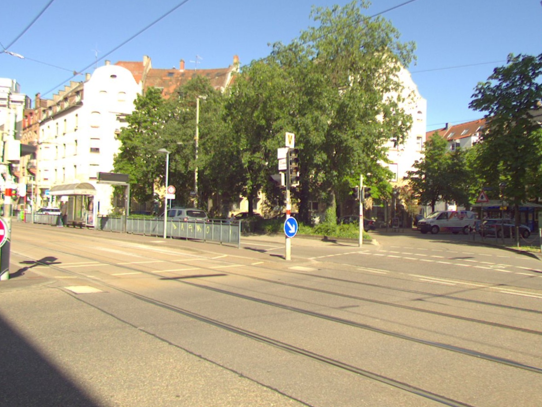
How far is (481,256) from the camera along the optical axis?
1910cm

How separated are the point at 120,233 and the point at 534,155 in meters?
23.0

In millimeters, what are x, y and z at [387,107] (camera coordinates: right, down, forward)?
(6958, -5553, 27264)

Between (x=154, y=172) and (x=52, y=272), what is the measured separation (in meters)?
31.1

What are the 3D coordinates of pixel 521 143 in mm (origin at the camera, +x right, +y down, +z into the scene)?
(14182, -3316, 25805)

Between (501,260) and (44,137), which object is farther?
(44,137)

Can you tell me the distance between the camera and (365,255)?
60.0 feet

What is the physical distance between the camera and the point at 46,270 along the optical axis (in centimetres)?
1224

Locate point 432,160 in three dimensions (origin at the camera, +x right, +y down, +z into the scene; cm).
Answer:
(1624, -422, 4610)

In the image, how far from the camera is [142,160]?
4141 centimetres

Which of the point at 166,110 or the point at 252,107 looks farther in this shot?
the point at 166,110

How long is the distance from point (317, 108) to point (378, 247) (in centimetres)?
749

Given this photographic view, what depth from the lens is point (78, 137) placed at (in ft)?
206

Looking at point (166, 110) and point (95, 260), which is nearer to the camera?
point (95, 260)

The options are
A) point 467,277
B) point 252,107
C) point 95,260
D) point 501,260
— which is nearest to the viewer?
point 467,277

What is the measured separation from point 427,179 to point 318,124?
26.0 m

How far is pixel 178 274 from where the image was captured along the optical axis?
11.6 metres

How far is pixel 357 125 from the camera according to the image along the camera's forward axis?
23756 mm

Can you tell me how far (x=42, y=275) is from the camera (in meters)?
10.9

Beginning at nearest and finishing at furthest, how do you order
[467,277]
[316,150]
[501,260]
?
[467,277] < [501,260] < [316,150]

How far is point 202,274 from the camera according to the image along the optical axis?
1166cm

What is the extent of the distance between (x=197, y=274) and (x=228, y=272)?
879 mm

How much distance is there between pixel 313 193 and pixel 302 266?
19.3 metres
